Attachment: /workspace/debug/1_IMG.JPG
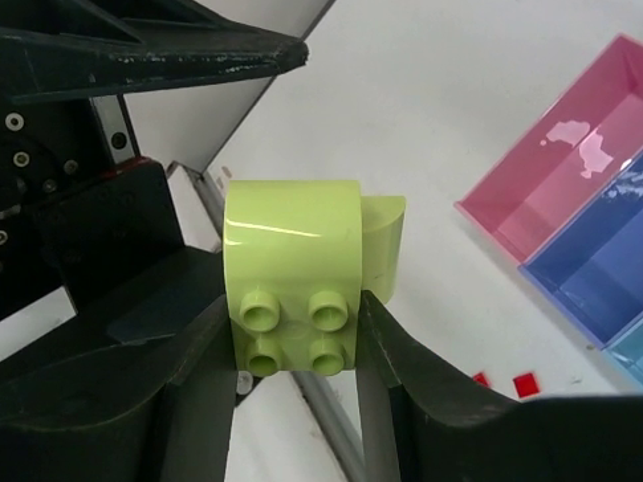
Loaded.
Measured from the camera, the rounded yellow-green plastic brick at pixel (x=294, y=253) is 12 cm away.
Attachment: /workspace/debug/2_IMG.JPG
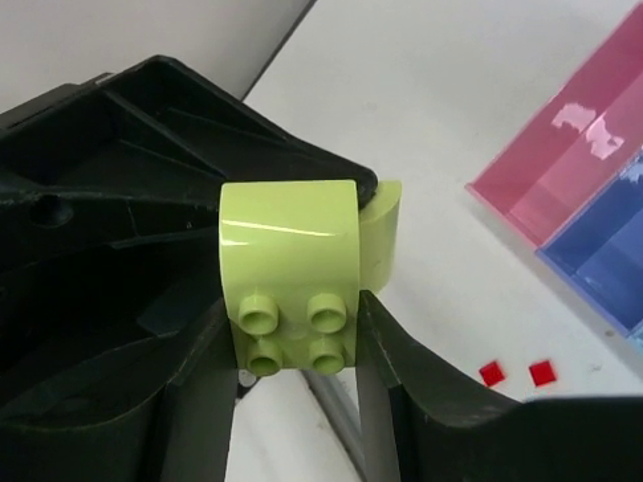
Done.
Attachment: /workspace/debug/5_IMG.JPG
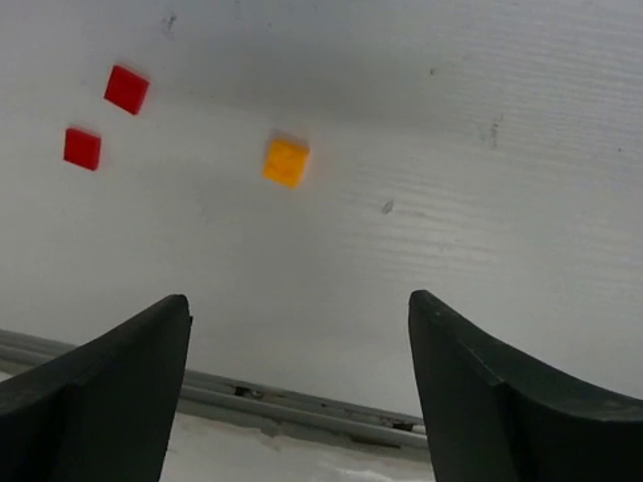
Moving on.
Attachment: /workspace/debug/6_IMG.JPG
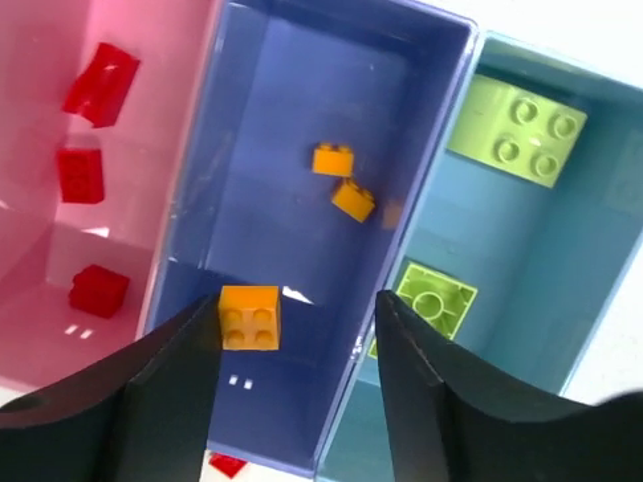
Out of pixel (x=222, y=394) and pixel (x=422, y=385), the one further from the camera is pixel (x=222, y=394).
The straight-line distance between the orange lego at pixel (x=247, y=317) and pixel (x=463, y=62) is 10 cm.
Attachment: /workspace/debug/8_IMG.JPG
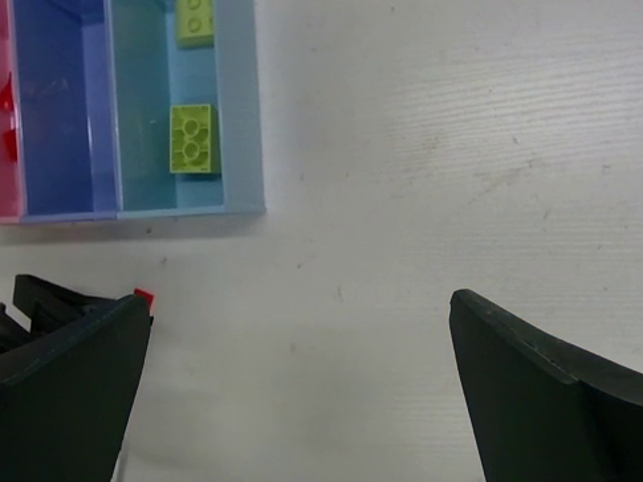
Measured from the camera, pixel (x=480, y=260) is 35 cm away.
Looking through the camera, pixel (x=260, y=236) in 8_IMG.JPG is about 38 cm away.
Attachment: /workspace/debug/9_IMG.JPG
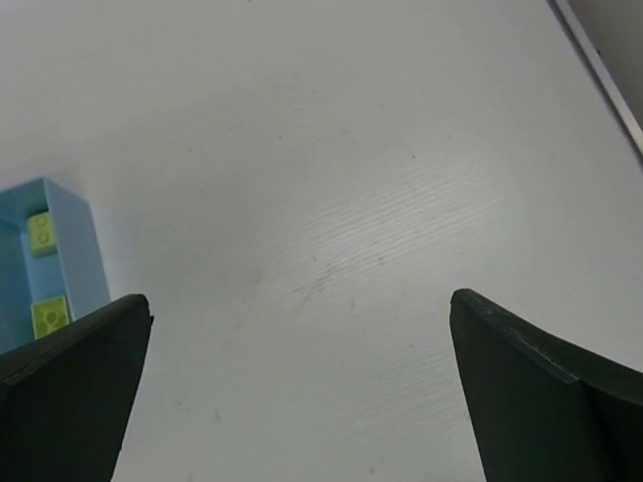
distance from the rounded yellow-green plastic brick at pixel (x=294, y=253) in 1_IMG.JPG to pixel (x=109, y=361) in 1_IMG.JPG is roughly 7 cm
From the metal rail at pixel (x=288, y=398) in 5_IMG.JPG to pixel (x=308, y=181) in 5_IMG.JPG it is 13 cm.
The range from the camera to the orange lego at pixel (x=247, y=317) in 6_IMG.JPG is 14 cm.
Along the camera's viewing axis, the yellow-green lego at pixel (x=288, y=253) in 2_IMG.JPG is 12 cm out.
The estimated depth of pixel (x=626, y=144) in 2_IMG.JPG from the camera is 39 cm.
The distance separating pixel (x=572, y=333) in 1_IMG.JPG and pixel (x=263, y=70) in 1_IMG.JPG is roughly 36 cm.
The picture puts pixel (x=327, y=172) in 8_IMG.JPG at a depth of 37 cm.
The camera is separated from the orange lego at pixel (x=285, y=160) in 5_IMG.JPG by 23 cm.
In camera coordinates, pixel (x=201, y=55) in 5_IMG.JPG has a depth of 22 cm.
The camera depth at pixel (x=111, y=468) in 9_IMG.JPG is 12 cm.
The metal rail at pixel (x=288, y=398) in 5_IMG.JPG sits 29 cm from the camera.
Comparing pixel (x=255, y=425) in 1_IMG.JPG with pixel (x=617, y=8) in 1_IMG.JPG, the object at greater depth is pixel (x=255, y=425) in 1_IMG.JPG.
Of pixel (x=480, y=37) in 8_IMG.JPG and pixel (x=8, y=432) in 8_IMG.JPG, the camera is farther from pixel (x=480, y=37) in 8_IMG.JPG.
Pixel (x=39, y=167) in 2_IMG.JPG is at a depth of 14 cm.
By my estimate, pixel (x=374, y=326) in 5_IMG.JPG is 26 cm from the camera.
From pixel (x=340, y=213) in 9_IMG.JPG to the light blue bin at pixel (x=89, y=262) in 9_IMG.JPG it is 22 cm.
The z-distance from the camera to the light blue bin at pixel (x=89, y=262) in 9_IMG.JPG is 44 cm.
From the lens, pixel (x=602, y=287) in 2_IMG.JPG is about 38 cm away.
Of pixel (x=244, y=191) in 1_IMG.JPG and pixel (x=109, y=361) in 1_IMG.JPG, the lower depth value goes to pixel (x=244, y=191) in 1_IMG.JPG.
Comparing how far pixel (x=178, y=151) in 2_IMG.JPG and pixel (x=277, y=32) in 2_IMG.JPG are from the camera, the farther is pixel (x=277, y=32) in 2_IMG.JPG.
